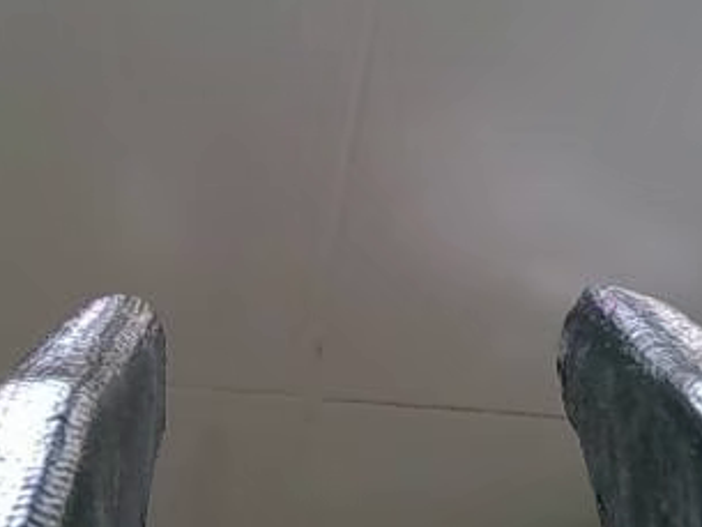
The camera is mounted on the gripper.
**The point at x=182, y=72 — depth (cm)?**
Depth: 36.9 cm.

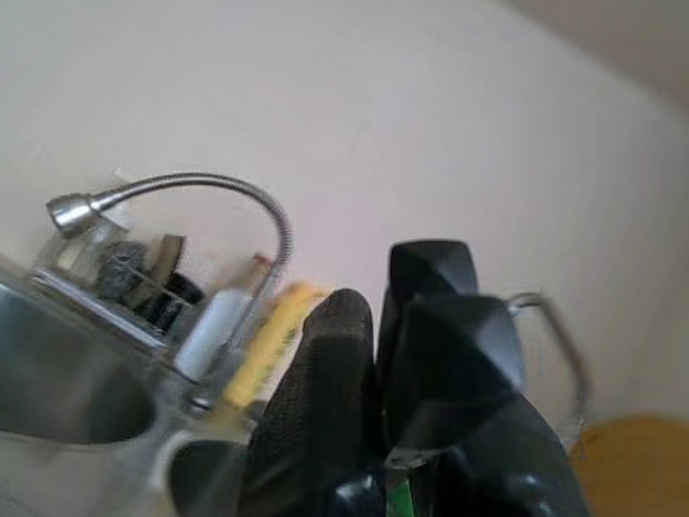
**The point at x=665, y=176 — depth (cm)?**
Depth: 88.4 cm.

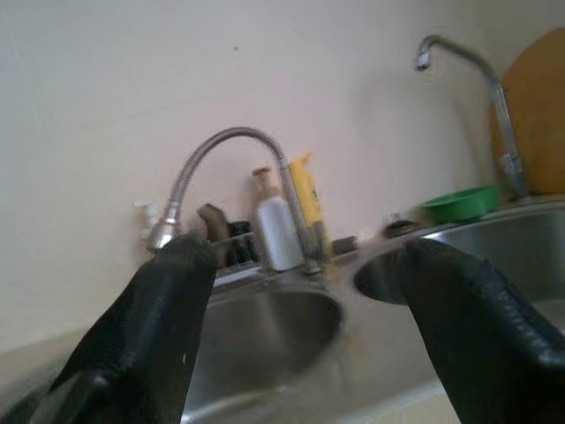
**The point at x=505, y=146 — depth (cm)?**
Depth: 69.9 cm.

